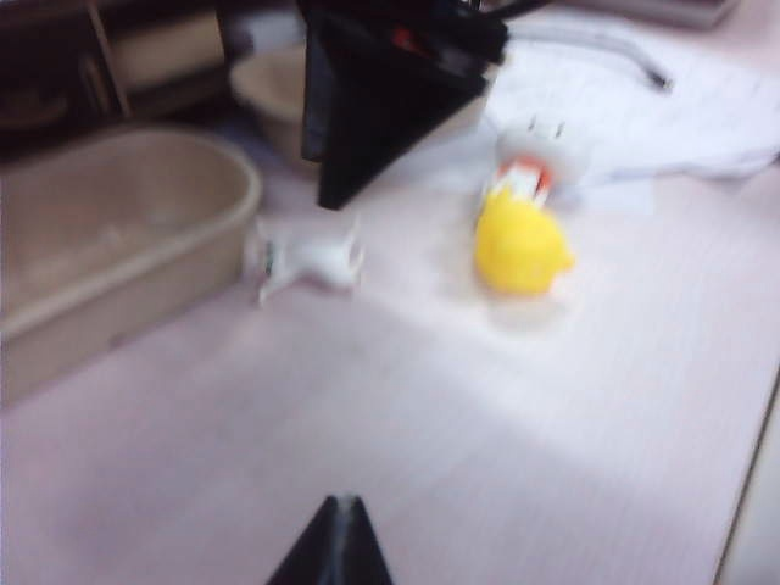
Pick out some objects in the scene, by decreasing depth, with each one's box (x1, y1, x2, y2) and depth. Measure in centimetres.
- white paper sheet: [488, 10, 780, 178], 41.3 cm
- white toy figure: [497, 116, 592, 186], 31.4 cm
- beige plastic bin: [0, 128, 261, 403], 29.7 cm
- white toy figure: [256, 222, 364, 306], 28.8 cm
- yellow toy: [475, 185, 574, 294], 24.7 cm

